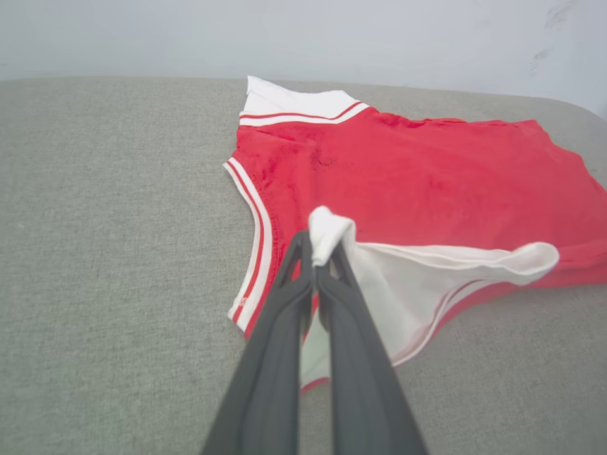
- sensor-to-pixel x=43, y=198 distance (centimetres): 26
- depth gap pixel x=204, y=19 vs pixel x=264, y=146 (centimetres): 22
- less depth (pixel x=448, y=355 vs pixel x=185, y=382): pixel x=185, y=382
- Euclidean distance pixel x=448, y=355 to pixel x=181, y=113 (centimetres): 36
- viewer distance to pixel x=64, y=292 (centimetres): 21
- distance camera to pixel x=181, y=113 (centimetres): 35
